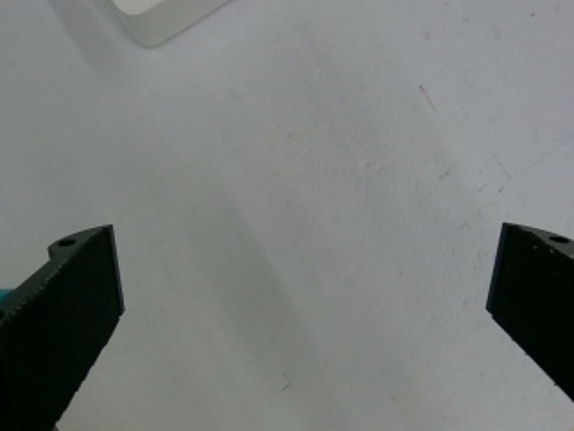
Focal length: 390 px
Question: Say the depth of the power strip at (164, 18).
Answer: 16.7 centimetres

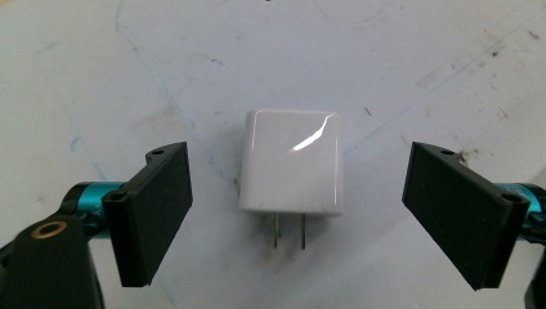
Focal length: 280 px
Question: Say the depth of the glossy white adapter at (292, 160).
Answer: 12.8 centimetres

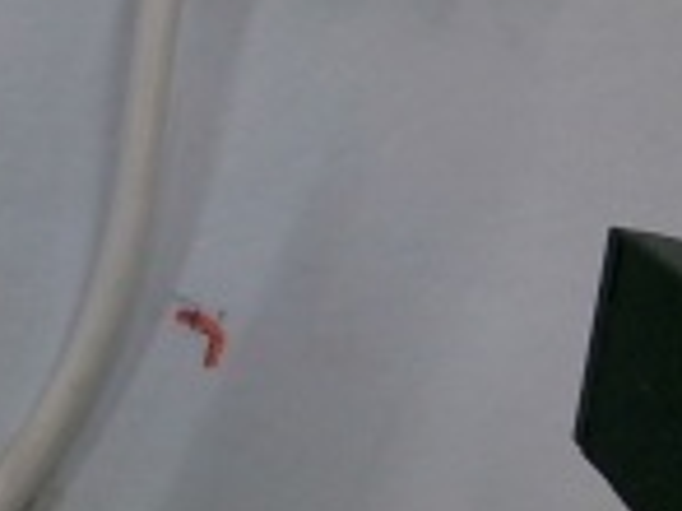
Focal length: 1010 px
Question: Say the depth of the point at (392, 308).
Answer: 18.0 centimetres

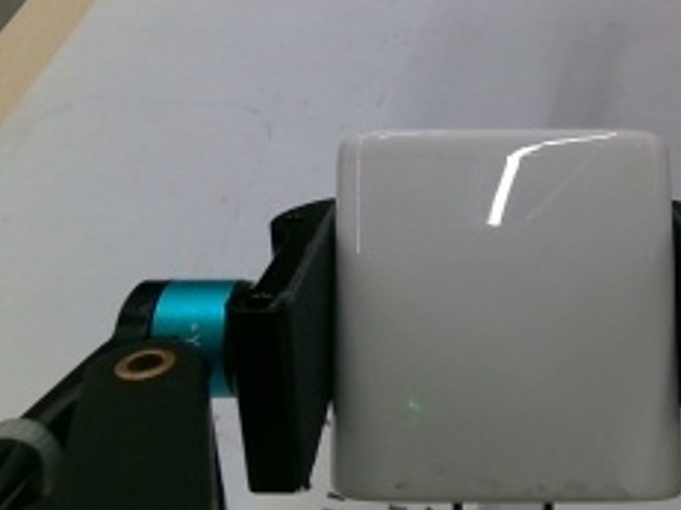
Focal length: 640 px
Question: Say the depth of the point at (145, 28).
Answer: 51.0 centimetres

